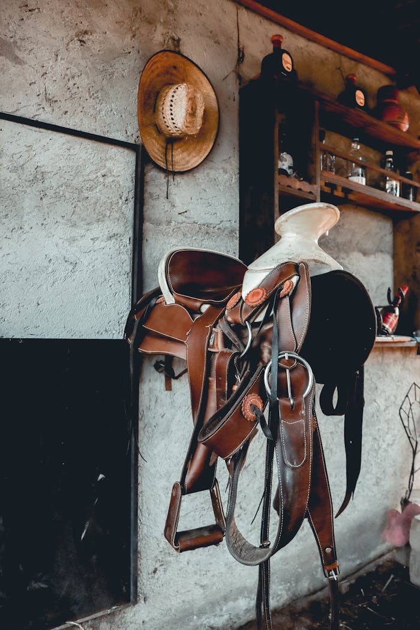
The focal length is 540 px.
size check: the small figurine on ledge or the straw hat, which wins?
The straw hat wins.

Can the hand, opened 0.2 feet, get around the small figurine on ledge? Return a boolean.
false

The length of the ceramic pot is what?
close to 0.7 feet

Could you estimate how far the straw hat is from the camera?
It's 5.2 feet away.

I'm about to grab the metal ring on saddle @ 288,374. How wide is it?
0.3 feet wide.

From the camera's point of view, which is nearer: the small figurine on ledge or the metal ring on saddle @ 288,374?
The metal ring on saddle, by the look of it.

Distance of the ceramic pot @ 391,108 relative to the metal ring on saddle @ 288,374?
Approximately 5.5 feet.

